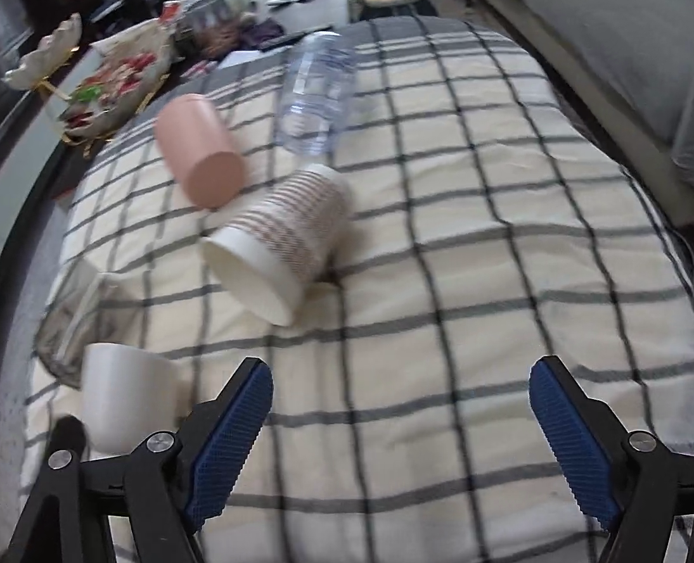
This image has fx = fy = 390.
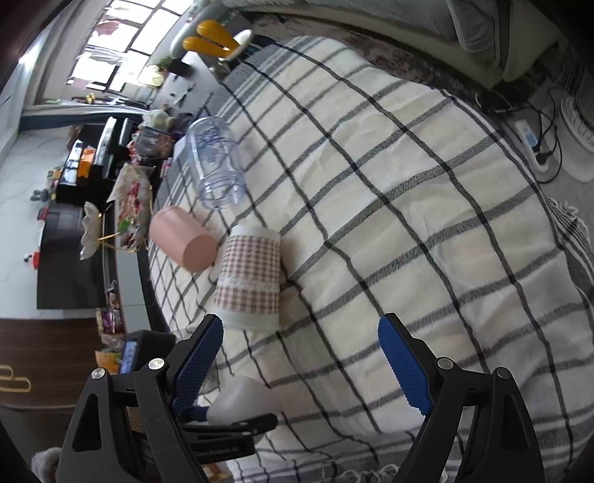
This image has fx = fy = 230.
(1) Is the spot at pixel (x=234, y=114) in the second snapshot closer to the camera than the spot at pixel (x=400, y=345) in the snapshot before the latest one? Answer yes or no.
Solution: no
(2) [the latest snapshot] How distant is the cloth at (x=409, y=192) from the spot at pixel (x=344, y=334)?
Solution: 5.2 inches
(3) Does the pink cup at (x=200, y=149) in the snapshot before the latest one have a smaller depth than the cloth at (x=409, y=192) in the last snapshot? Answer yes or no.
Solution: no
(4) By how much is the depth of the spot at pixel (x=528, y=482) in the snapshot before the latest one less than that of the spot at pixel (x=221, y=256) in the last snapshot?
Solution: 5.0 inches
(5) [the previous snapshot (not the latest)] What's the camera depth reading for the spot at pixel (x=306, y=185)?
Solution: 9.3 inches
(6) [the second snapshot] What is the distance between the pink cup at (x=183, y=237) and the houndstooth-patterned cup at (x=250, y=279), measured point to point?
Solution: 5.3 inches
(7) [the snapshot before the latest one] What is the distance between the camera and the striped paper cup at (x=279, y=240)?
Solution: 8.3 inches
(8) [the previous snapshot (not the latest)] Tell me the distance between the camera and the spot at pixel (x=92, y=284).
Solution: 11.1 inches
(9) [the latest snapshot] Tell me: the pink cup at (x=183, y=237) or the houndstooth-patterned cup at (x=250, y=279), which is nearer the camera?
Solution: the houndstooth-patterned cup
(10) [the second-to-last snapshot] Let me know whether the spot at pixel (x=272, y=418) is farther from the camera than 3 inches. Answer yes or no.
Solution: yes
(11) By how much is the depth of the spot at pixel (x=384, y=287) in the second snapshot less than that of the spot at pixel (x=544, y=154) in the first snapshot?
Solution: 3.7 inches
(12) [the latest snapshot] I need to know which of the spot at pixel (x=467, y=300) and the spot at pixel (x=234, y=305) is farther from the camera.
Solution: the spot at pixel (x=234, y=305)
